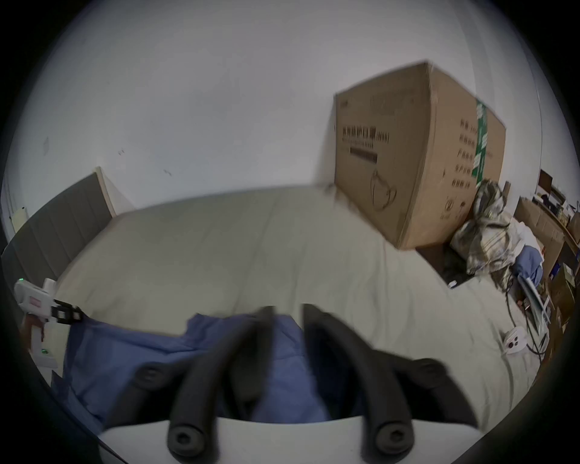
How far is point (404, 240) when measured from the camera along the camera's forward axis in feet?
1.291

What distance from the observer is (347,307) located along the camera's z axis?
0.919ft

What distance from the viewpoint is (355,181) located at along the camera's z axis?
0.674 metres

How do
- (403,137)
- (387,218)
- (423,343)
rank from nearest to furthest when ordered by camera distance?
(423,343)
(403,137)
(387,218)

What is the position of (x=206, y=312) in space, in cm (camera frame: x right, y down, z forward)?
(-15.6, 15.0, 27.5)

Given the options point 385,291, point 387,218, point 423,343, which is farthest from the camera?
point 387,218

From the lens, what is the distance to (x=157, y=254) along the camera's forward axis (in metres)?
0.416

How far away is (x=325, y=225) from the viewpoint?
20.63 inches

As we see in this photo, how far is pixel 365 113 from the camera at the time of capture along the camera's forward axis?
1.620ft

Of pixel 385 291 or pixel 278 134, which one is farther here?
pixel 278 134

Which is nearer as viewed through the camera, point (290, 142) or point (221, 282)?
point (221, 282)

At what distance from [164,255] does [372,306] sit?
0.541 meters

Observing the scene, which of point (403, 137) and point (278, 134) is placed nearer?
point (403, 137)

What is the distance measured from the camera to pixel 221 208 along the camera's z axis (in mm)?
662

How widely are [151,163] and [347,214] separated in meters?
1.069

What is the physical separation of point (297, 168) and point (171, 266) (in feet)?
2.373

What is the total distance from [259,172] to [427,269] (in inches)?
32.34

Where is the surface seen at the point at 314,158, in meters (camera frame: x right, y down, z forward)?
(0.122, -0.381, 0.826)

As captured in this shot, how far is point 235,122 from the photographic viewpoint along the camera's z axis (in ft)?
2.279

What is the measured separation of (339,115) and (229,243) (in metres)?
0.768

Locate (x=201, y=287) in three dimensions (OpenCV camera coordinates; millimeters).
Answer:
(-189, 118, 326)

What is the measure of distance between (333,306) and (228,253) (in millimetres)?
283

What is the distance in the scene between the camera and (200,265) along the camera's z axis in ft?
1.249
